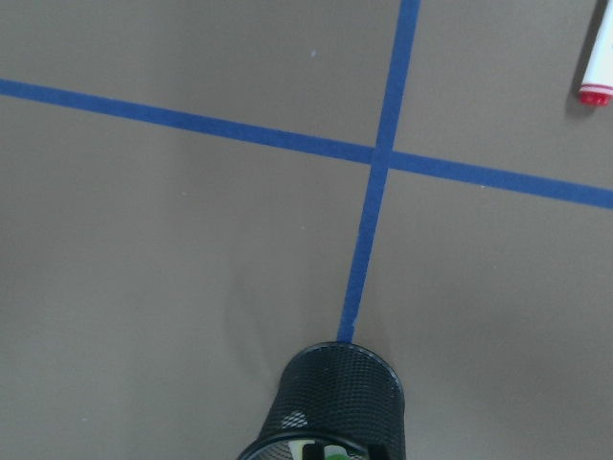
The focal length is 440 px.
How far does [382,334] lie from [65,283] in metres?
0.22

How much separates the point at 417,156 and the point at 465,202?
0.04m

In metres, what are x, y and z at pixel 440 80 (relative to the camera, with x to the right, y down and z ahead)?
(0.072, -0.080, 0.239)

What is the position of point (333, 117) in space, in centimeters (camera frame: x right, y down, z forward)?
(1.6, -6.4, 25.4)

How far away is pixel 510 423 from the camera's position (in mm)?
273

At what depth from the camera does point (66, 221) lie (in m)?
0.30

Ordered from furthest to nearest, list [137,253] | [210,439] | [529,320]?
[210,439]
[137,253]
[529,320]

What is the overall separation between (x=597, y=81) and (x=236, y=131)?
0.19 m

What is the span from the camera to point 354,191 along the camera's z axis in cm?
26.1

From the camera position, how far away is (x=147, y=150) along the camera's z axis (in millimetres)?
280

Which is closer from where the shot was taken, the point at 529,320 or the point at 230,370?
the point at 529,320

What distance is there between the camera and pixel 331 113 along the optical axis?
9.98 inches

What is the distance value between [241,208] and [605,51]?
20.9 cm

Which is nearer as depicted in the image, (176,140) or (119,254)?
(176,140)

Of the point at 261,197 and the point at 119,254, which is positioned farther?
the point at 119,254

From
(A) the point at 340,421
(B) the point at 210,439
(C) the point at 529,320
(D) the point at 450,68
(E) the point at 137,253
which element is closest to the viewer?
(A) the point at 340,421

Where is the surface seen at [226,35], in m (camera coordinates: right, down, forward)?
(-0.046, -0.111, 0.255)

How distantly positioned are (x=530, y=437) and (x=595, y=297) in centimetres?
9.7

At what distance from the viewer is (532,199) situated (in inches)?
9.57

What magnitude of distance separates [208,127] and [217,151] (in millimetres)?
15

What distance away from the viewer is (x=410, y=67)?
240 mm

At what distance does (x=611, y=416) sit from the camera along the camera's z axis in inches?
10.23

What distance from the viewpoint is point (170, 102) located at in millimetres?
270
